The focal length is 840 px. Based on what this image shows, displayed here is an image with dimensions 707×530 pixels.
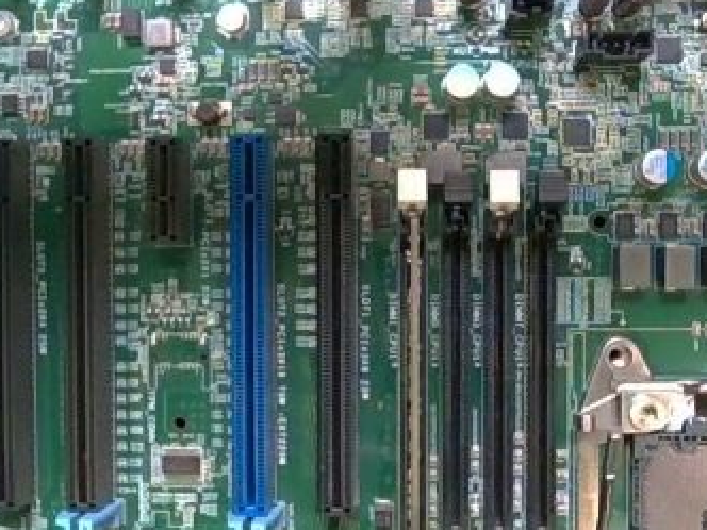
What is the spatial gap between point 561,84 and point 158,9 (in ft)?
0.330

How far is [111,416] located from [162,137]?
70 mm

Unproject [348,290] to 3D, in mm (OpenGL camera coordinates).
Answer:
(-1, -6, -200)

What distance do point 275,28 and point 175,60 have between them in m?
0.026

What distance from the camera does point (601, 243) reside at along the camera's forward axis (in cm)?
20.1

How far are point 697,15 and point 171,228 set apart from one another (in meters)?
0.136

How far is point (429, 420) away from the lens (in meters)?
0.202

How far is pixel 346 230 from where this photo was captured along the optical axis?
0.199m

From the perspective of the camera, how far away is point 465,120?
0.204 m

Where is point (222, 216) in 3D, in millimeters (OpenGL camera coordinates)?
(-32, 12, -208)

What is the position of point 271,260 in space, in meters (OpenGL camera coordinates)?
(-0.020, 0.001, -0.204)

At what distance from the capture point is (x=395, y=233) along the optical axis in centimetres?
20.5

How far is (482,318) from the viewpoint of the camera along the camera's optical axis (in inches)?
7.94

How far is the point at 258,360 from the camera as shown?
0.651 feet

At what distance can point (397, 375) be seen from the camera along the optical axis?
0.204 metres

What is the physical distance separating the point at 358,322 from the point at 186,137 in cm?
6.3

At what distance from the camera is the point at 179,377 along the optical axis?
20.8 centimetres

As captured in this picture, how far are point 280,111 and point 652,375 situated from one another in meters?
0.111
